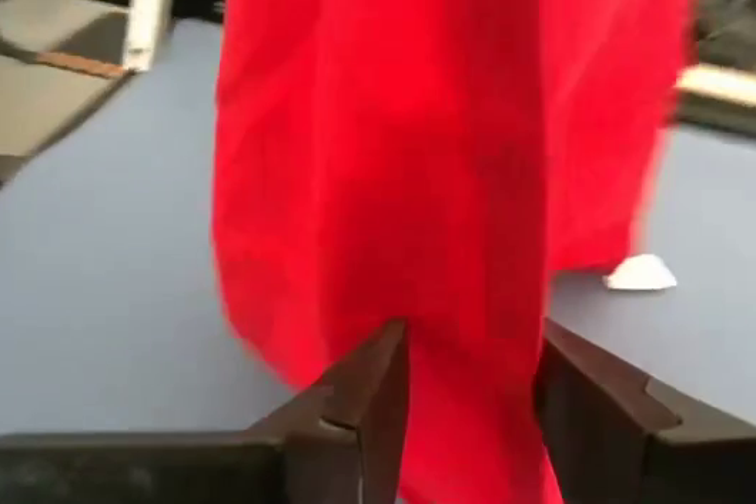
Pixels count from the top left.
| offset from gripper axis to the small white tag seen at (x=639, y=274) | right: 0.145 m, then down: 0.077 m |
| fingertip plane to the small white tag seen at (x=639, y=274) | 0.221 m |
